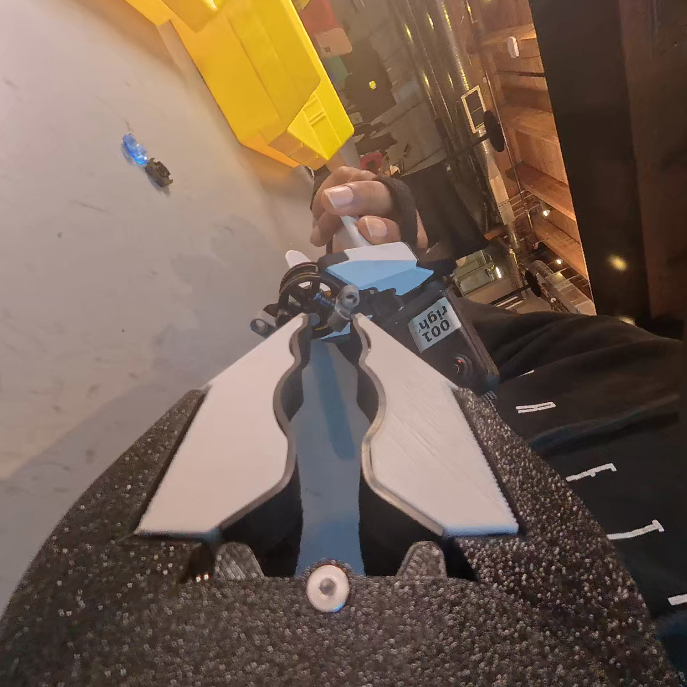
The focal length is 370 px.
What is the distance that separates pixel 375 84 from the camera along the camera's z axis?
14.928ft

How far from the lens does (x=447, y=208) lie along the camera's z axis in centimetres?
142.5

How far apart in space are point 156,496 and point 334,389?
0.26 meters

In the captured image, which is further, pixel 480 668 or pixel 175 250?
pixel 175 250

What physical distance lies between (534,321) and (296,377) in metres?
0.41

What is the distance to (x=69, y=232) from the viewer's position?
14.7 centimetres

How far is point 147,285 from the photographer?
0.17 m

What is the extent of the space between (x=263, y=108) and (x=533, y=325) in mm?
372

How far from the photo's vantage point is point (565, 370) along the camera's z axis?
0.35 metres

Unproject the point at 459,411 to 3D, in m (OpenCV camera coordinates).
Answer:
(0.028, 0.017, 0.089)

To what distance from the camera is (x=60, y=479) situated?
0.10m

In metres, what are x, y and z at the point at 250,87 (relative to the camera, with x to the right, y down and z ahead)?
(-0.090, -0.247, 0.365)

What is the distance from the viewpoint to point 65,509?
10.2 centimetres

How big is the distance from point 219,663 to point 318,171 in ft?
2.32

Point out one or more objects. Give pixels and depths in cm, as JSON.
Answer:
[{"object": "grey table", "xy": [19, 250], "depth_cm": 12.5}]

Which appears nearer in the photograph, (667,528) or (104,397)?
(104,397)

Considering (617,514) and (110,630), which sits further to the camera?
(617,514)

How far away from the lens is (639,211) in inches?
143.05
